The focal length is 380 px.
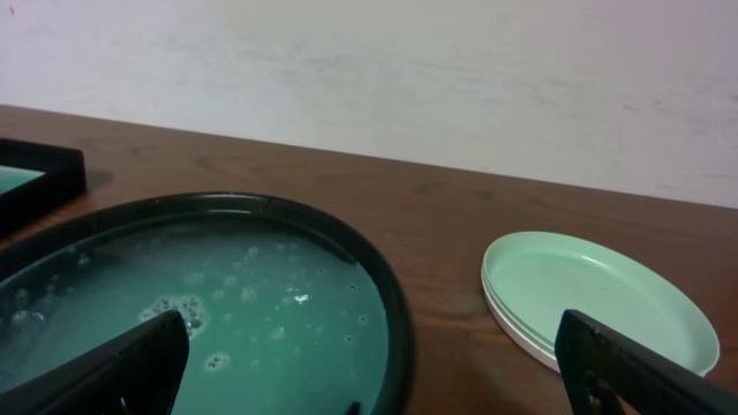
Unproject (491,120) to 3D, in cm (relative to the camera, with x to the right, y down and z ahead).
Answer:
(19.3, -13.1, 57.0)

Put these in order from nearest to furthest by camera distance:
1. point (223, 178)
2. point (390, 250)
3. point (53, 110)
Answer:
point (390, 250) < point (223, 178) < point (53, 110)

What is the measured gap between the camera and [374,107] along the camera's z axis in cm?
58.2

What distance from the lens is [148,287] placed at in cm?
32.4

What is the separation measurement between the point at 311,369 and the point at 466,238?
0.25 m

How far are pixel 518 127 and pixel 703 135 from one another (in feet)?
0.86

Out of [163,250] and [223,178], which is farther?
[223,178]

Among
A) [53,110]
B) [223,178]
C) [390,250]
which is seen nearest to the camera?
[390,250]

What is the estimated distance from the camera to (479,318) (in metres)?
0.34

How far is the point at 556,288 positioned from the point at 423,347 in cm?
15.9

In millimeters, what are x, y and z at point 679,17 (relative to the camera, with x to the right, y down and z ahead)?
(406, -243, 479)

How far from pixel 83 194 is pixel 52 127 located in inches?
10.45

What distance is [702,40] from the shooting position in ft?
1.60

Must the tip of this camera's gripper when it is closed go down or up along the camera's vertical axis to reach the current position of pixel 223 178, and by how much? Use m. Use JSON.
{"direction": "up", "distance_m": 0.074}

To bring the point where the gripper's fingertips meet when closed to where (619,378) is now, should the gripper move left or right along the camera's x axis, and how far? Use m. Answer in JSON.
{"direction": "right", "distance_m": 0.050}

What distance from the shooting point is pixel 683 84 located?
51.4cm

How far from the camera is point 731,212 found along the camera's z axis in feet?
1.85

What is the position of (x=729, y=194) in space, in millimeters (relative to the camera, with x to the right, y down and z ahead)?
(564, -18, 575)

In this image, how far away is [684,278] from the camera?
0.41m

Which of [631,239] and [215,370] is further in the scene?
[631,239]

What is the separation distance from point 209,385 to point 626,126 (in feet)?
2.05

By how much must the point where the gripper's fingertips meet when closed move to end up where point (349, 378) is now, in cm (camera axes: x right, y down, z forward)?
(-1.1, 8.9, 17.3)

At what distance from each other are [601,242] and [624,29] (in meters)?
0.29

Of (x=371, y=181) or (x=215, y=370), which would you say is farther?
(x=371, y=181)

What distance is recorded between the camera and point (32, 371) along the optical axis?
0.25 m

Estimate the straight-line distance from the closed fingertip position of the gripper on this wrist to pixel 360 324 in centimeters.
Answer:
22.7

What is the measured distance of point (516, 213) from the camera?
50.7 centimetres
